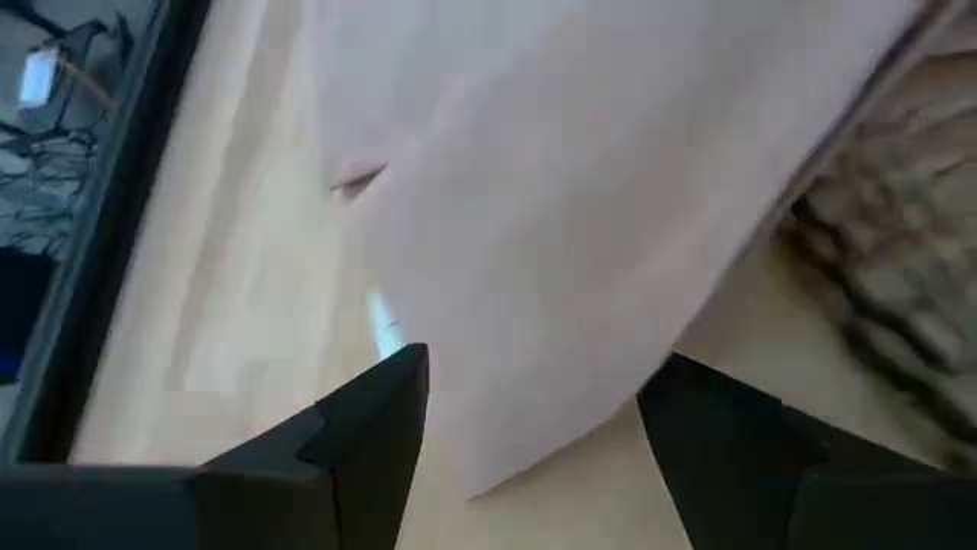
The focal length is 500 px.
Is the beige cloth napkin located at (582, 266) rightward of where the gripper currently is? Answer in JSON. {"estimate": true}
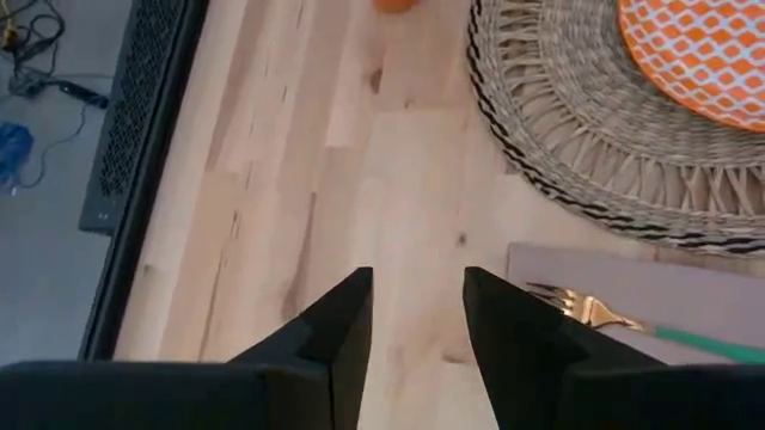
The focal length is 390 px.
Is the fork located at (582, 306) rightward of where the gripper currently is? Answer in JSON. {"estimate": true}
